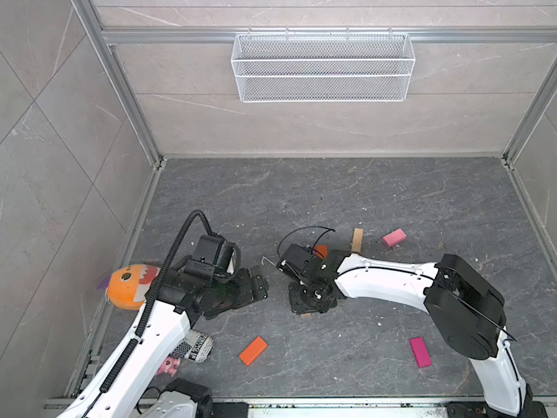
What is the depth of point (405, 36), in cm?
91.9
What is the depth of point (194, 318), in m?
0.546
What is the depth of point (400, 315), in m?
0.896
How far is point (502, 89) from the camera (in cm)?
108.0
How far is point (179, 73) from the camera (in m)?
1.035
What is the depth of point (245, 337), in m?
0.865
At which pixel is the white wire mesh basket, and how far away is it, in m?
(282, 72), 1.022 m
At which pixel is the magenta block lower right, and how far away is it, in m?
(423, 359), 0.830 m
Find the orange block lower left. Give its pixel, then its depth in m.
(255, 349), 0.839 m
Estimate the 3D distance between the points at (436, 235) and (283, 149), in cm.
56.2
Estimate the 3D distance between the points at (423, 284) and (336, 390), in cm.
40.5
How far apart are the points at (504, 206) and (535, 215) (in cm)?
12.4
